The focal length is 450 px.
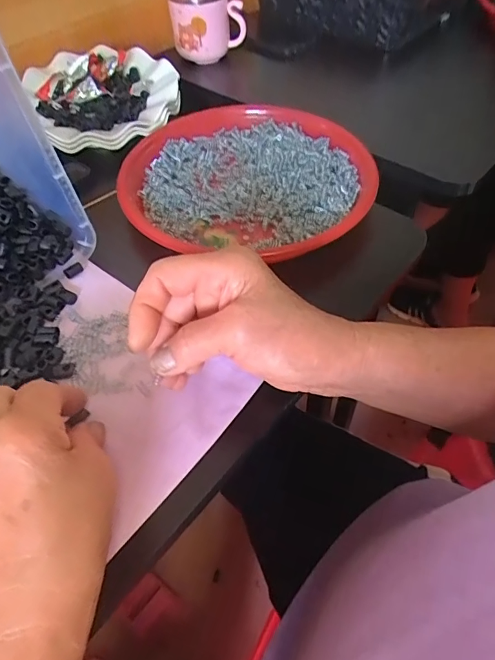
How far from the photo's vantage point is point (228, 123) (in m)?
0.493

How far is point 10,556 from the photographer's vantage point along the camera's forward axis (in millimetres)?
190

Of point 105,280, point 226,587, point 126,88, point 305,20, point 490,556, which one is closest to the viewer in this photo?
point 490,556

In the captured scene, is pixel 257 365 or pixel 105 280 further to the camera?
pixel 105 280

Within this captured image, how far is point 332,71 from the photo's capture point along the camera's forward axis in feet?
2.212

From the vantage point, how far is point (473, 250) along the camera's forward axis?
881 mm

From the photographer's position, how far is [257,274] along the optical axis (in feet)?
0.800

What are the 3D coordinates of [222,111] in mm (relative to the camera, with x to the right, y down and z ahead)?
(-27, -238, 487)

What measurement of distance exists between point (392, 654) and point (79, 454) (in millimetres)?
177

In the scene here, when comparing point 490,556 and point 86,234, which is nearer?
point 490,556

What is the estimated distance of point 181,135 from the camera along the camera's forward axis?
494mm

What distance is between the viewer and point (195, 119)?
1.585 feet

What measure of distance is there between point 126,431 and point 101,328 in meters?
0.089

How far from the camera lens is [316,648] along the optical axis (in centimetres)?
27.2

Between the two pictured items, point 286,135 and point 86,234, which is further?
point 286,135

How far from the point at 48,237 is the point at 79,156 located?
135 mm

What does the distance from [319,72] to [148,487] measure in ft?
2.148

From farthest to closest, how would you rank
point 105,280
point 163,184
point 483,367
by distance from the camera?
1. point 163,184
2. point 105,280
3. point 483,367

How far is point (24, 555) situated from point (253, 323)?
14.3cm

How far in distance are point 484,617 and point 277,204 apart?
1.097 feet

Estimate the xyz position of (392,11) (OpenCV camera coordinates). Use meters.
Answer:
(0.185, -0.409, 0.567)

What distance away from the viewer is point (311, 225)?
1.321 ft

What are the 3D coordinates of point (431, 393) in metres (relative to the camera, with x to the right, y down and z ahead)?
(0.117, 0.040, 0.285)
